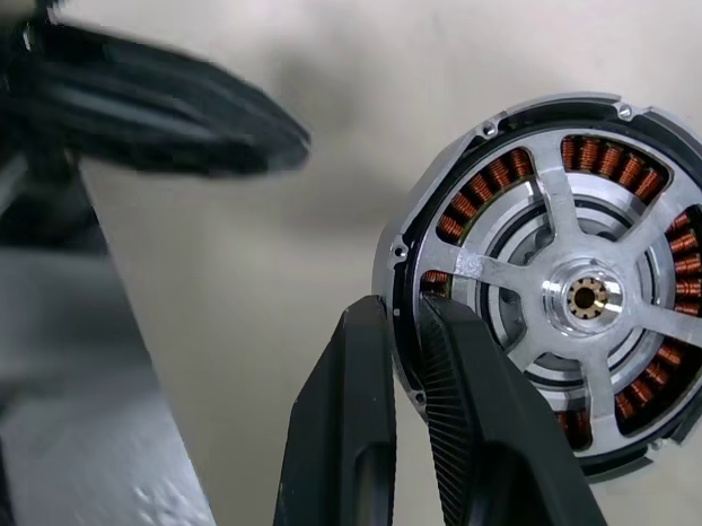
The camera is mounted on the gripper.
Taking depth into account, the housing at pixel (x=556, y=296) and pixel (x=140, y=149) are 10.4 cm apart.
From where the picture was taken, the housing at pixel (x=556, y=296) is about 9.0 cm away.
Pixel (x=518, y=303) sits 9.4 cm from the camera.
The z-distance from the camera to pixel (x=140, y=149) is 11.3 cm.
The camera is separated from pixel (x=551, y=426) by 6.3 cm.
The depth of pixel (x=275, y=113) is 11.4 cm.
